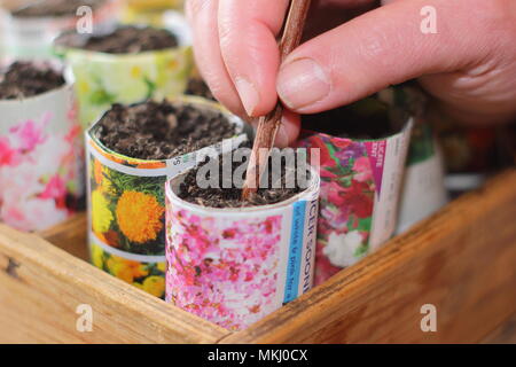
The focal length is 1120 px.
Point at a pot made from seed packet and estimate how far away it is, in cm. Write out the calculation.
Location: (137, 205)
Opposite edges: (107, 270), (185, 98)
Size in pixels = √((185 − 107)² + (270 − 98)²) = 189 px
True size ≈ 6.2 cm
Distance = focal length × true size / size in pixels = 1120 × 6.2 / 189 = 36.7 cm
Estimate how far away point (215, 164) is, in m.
0.360
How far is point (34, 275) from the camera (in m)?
0.376
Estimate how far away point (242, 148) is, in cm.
36.9
